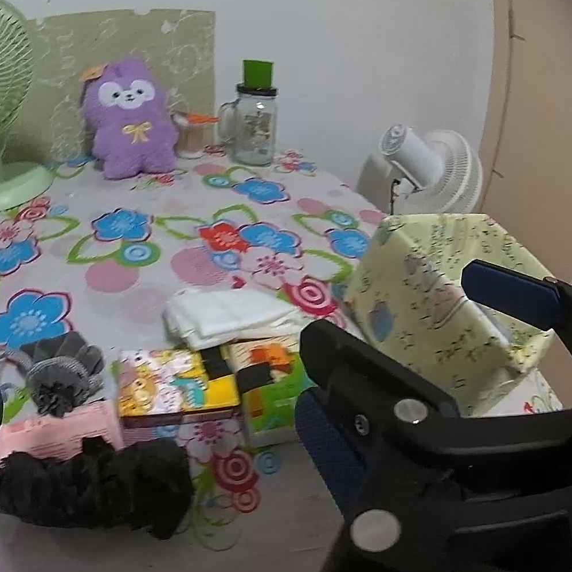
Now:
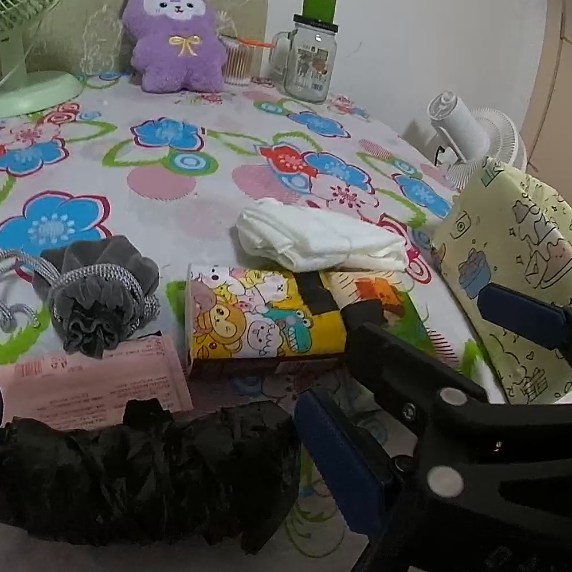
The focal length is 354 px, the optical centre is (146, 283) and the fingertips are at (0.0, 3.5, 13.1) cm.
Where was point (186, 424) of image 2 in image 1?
[115, 452]
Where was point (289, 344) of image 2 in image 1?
[188, 403]
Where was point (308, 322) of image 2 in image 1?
[204, 386]
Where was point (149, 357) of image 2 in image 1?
[95, 416]
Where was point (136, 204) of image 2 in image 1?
[91, 298]
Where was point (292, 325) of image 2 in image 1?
[191, 389]
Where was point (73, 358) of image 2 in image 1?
[45, 418]
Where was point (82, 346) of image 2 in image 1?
[50, 411]
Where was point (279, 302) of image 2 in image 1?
[185, 373]
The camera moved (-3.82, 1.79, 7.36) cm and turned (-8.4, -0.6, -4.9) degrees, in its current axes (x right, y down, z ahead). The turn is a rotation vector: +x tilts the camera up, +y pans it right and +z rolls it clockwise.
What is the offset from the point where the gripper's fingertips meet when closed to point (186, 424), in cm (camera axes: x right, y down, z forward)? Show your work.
Match in image 1: (115, 452)
Lens distortion: too large to triangulate
Depth ≈ 10.5 cm
Right of the camera ≈ 1.2 cm
Down from the camera ≈ 4.5 cm
From the fingertips = (right, down, depth) − fingertips = (1.2, 4.5, 10.5) − (0.0, 3.5, 13.1) = (1.2, 1.0, -2.6) cm
Between the fingers? maybe
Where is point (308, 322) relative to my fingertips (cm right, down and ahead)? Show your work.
Match in image 1: (204, 386)
Lens distortion: too large to triangulate
Depth ≈ 14.6 cm
Right of the camera ≈ 7.2 cm
Down from the camera ≈ 1.8 cm
From the fingertips = (right, down, depth) − fingertips = (7.2, 1.8, 14.6) − (0.0, 3.5, 13.1) = (7.2, -1.7, 1.5) cm
Between the fingers? no
